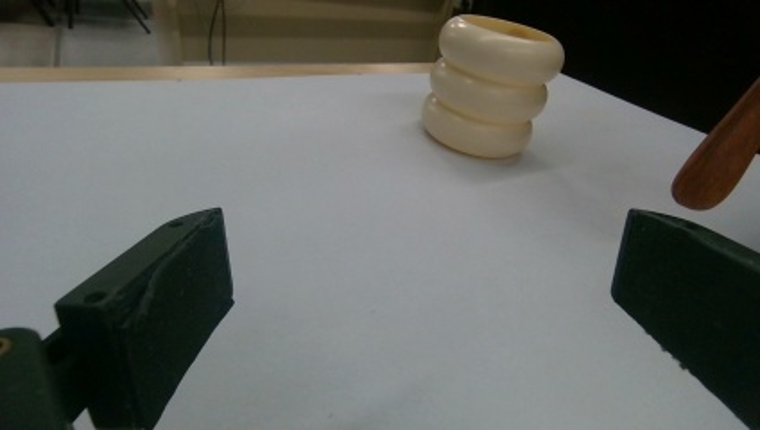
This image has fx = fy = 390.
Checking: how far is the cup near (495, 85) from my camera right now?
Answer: The depth is 30.6 centimeters.
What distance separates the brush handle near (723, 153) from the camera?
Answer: About 21.9 centimeters.
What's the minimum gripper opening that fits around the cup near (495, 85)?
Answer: Something like 9.9 centimeters.
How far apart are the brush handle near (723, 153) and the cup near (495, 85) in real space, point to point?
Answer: It's about 15.1 centimeters.
